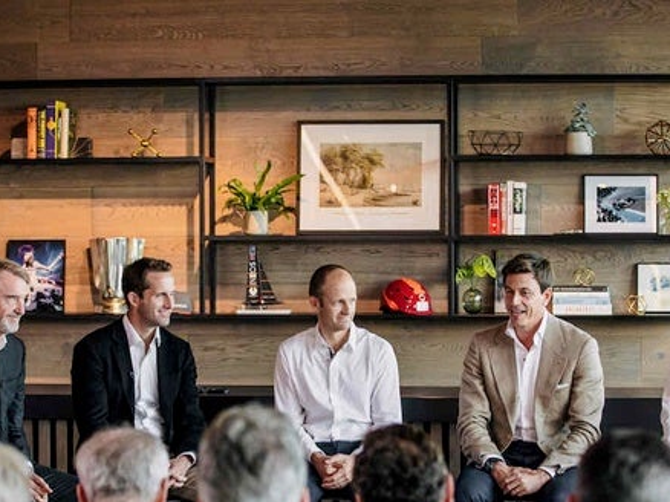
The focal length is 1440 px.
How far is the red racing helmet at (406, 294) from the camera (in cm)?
747.3
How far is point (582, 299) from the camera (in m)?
7.465
